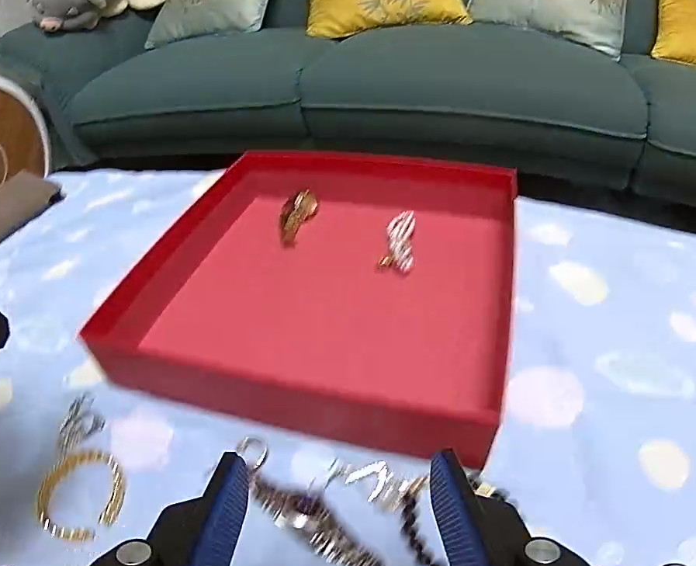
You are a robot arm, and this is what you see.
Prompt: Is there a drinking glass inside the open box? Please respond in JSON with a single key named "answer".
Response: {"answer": "no"}

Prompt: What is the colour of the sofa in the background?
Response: Dark green-teal

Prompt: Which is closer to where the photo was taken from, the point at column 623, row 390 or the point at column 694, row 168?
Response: the point at column 623, row 390

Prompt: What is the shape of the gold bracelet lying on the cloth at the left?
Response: It is shaped like an open ring with a gap in it.

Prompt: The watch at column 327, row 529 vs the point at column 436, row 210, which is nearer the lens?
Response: the watch at column 327, row 529

